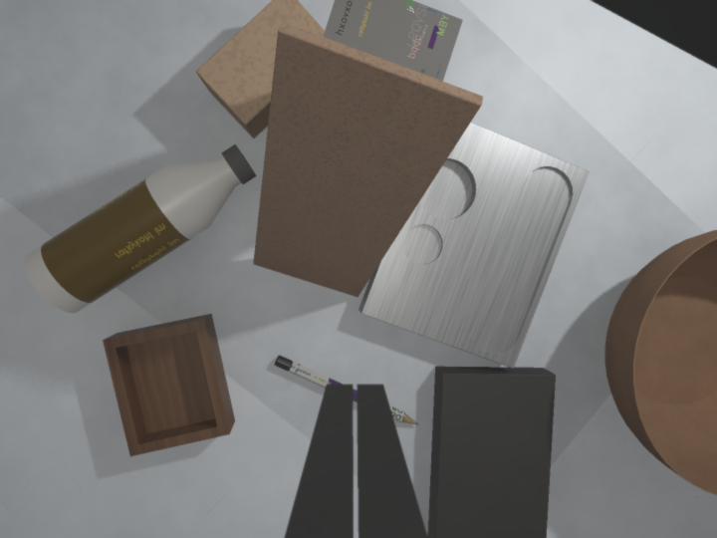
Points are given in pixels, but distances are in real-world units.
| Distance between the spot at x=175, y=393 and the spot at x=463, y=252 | 27.7 centimeters |
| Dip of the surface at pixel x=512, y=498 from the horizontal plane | 0° |
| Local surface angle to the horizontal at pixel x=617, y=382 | 83° |
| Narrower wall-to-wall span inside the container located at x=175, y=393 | 6.5 centimeters |
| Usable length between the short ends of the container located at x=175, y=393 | 8.2 centimeters |
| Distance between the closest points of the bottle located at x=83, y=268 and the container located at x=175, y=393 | 3.0 centimeters |
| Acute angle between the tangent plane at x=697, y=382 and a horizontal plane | 0° |
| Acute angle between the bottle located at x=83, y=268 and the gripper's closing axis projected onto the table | 33° |
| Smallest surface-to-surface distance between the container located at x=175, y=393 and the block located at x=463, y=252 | 12.8 centimeters |
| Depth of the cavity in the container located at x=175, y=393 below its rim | 2.3 centimeters |
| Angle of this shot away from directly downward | 6° |
